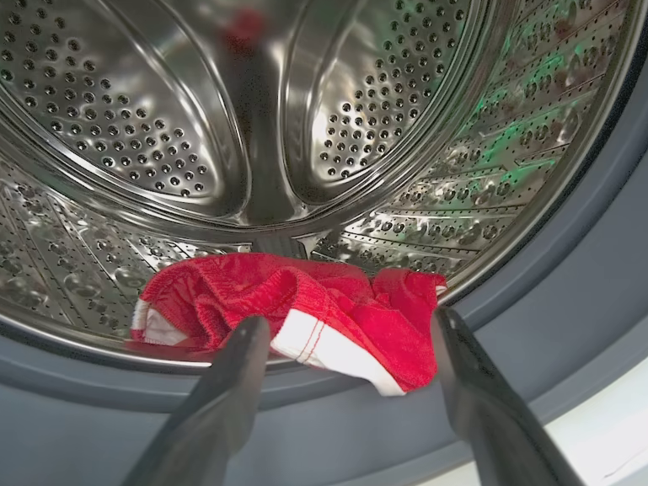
**Question:** I'm trying to tell which is farther from the camera, the spot at pixel column 529, row 6 or the spot at pixel column 508, row 453.
**Answer:** the spot at pixel column 529, row 6

**Question:** I'm trying to tell which is farther from the camera, the spot at pixel column 550, row 50 or the spot at pixel column 561, row 257.
**Answer:** the spot at pixel column 550, row 50

**Question:** I'm trying to tell which is farther from the camera, the spot at pixel column 201, row 130 or the spot at pixel column 548, row 235.
**Answer:** the spot at pixel column 201, row 130

